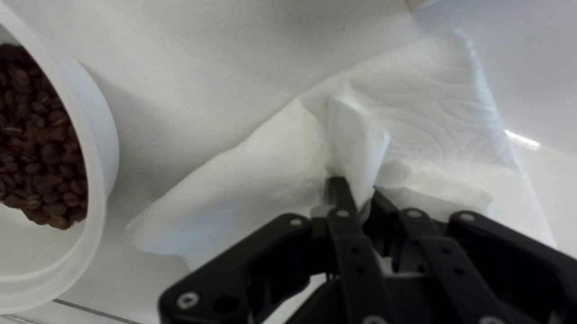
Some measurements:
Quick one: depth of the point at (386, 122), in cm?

15.5

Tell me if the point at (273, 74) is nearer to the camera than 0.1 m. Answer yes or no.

No.

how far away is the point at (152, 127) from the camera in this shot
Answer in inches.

7.0

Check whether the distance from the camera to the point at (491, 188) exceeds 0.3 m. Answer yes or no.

No.

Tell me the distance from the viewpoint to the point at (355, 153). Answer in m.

0.157

